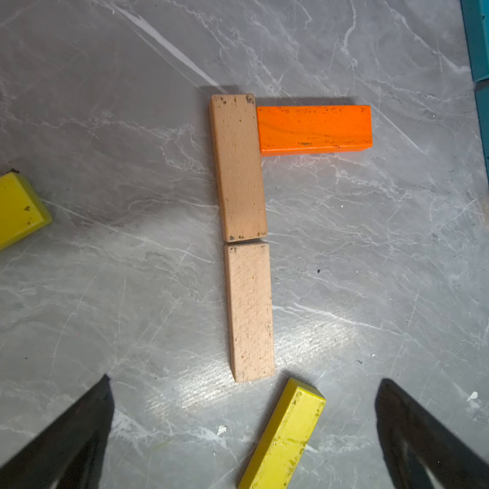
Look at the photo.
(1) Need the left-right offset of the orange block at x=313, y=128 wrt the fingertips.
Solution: 4.6cm to the right
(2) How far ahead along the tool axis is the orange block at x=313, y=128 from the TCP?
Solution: 14.1cm
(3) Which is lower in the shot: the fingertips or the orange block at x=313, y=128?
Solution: the fingertips
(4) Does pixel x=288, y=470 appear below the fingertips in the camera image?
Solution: yes
